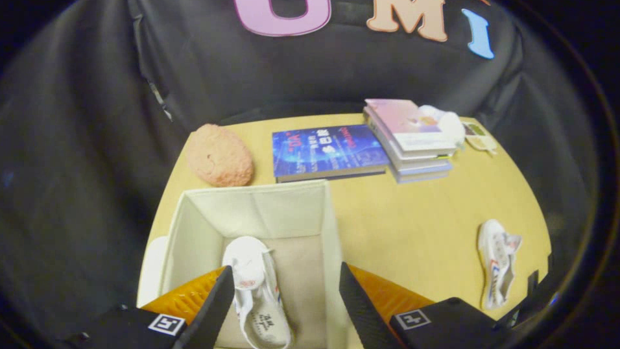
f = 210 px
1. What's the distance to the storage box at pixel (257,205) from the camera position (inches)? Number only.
11.2
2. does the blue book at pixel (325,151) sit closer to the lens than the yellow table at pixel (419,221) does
Nope.
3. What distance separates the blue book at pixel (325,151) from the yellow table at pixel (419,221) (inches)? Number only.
10.9
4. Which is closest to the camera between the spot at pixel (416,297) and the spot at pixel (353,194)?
spot at pixel (416,297)
